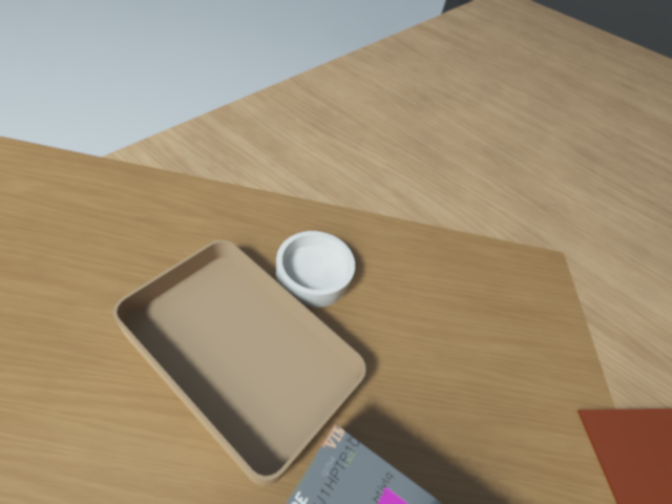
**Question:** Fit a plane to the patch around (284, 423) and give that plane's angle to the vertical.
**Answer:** About 90 degrees

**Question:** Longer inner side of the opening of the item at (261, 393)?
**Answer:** About 12.8 cm

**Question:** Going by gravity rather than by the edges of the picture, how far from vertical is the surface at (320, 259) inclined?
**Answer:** About 90 degrees

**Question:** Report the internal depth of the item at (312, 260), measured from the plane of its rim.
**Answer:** About 1.3 cm

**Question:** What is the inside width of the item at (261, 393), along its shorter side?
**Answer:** About 7.8 cm

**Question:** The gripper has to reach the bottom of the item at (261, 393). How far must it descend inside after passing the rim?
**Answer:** About 1.8 cm

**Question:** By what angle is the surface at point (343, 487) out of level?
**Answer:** About 0 degrees

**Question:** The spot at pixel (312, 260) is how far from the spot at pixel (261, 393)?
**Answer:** About 9.8 cm

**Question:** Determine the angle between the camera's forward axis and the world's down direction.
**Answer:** About 39 degrees

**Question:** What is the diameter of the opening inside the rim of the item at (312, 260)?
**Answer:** About 4.7 cm

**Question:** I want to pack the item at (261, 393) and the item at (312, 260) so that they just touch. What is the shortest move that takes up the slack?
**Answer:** About 0.6 cm

